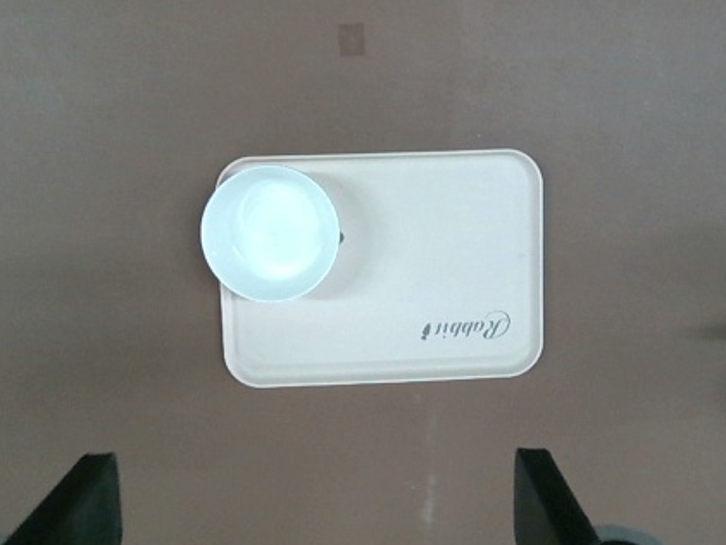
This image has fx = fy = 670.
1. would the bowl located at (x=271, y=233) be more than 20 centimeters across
nope
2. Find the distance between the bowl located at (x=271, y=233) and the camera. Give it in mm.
615 millimeters
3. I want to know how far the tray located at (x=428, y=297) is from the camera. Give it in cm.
64.3 centimeters
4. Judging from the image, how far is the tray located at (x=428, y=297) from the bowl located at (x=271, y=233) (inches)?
6.4 inches
